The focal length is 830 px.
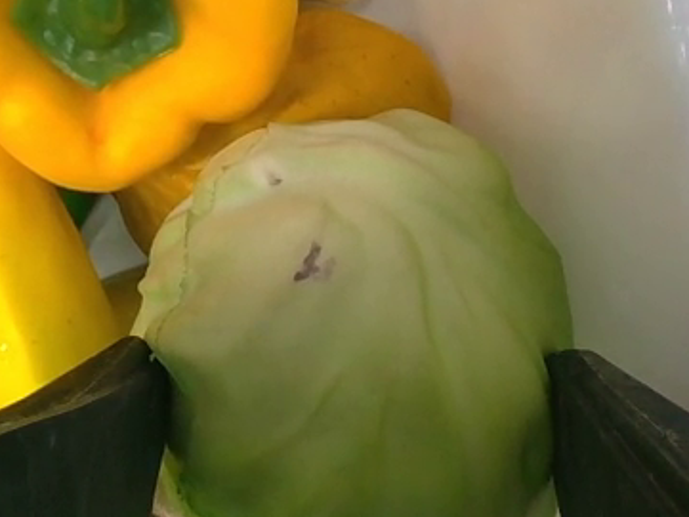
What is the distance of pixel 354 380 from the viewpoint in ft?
0.41

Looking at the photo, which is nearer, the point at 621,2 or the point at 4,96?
the point at 621,2

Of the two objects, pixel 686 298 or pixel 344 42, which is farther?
pixel 344 42

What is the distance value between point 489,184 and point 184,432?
0.216 feet

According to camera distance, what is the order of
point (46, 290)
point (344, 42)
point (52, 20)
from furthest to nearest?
point (344, 42)
point (46, 290)
point (52, 20)

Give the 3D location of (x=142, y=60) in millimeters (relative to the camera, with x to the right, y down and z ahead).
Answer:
(-37, -37, 153)

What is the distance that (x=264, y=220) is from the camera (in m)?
0.13

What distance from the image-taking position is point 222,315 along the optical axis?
0.13 m

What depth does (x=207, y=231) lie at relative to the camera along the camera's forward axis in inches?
5.40

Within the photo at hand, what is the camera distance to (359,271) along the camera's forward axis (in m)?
0.13

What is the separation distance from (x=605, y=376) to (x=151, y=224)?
109 mm

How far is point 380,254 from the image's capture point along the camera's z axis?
0.419ft

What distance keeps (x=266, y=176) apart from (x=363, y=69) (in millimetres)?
68

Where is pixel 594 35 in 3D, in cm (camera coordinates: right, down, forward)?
(3.9, -3.5, 12.7)

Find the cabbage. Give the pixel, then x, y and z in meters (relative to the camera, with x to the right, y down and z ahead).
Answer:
(350, 319), at (0.001, 0.009, 0.125)

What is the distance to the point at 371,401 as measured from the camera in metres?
0.12

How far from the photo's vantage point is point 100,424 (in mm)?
109
